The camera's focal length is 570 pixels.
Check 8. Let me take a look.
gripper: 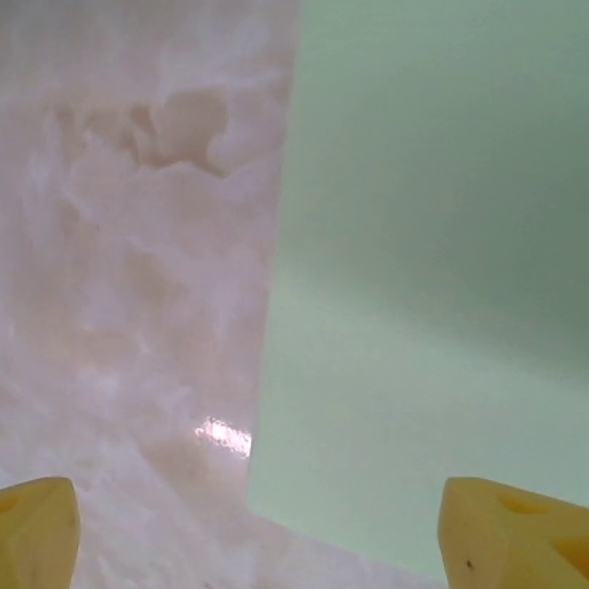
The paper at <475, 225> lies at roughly 15.3 cm from the camera.
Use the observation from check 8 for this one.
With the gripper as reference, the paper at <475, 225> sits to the right.
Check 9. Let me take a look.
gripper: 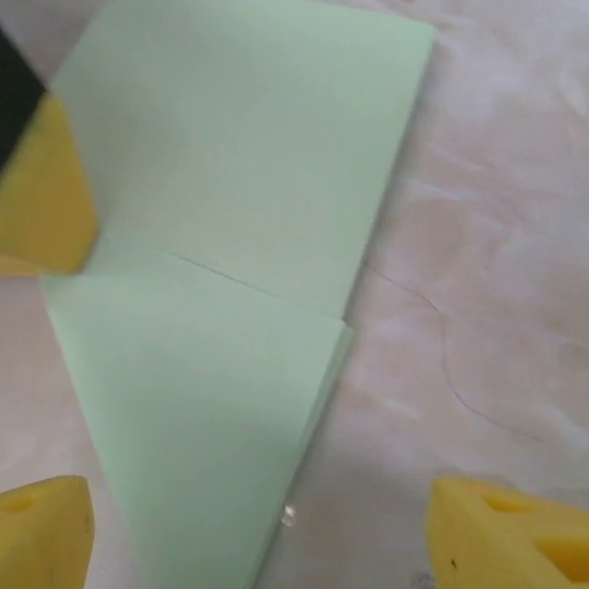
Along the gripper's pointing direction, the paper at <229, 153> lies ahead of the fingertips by 10.9 cm.
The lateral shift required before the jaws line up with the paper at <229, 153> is 0.9 cm to the left.
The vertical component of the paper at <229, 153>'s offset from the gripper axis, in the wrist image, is 3.3 cm up.
